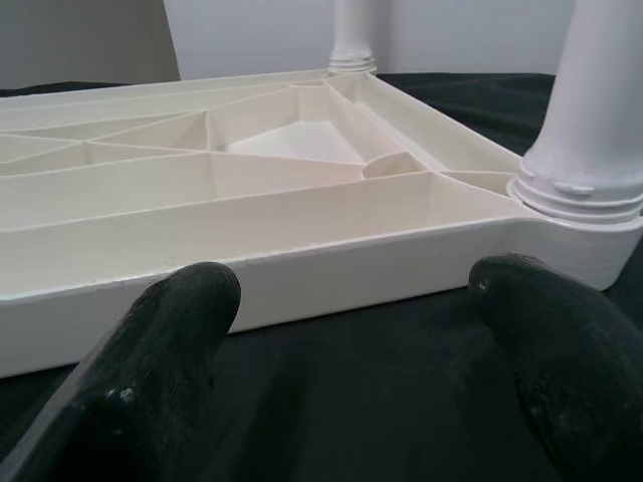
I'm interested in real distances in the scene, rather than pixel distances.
The distance of the spot at x=151, y=371 from the spot at x=227, y=290 is about 3.2 cm.
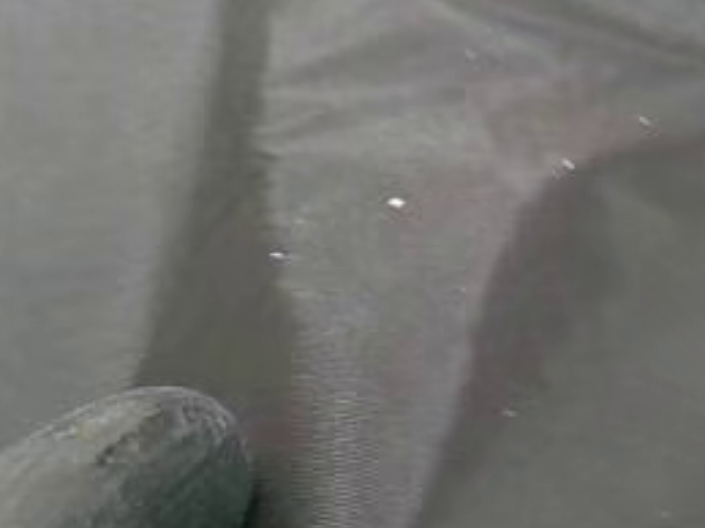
The distance of the spot at x=450, y=355 from the spot at x=646, y=469 is about 2.5 cm.
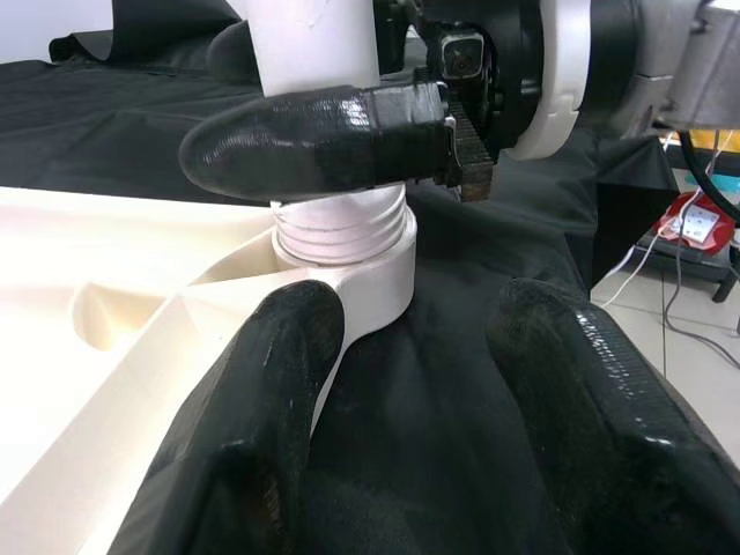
The distance of the spot at x=349, y=103 from the spot at x=110, y=69 is about 43.9 cm.
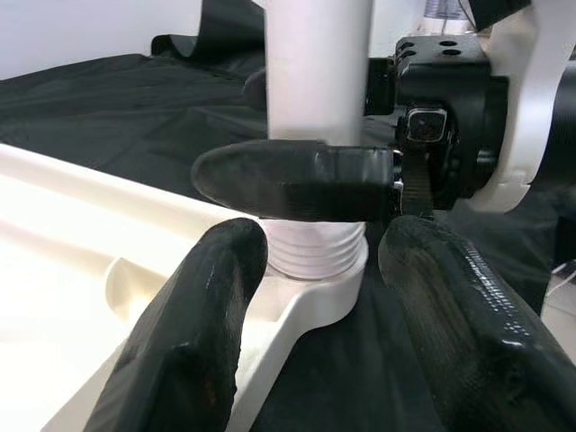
The distance of the spot at x=392, y=373 from the spot at x=94, y=214 is about 18.2 cm.
